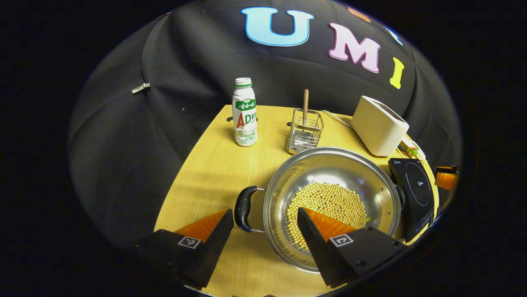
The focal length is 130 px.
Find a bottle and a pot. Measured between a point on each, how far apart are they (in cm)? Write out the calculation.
Bottle: pixel (244, 100), depth: about 26.4 cm
Pot: pixel (326, 164), depth: about 26.9 cm
Gap across the image: about 24.1 cm
Depth gap = 26.9 - 26.4 = 0.5 cm
Total distance = sqrt(gap across the image^2 + depth gap^2) = sqrt(24.1^2 + 0.5^2) = 24.1 cm
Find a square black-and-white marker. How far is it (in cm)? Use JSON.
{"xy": [191, 241], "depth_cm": 6.3}
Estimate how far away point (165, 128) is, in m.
0.529
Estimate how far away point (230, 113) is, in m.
0.503
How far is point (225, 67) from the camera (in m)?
0.464
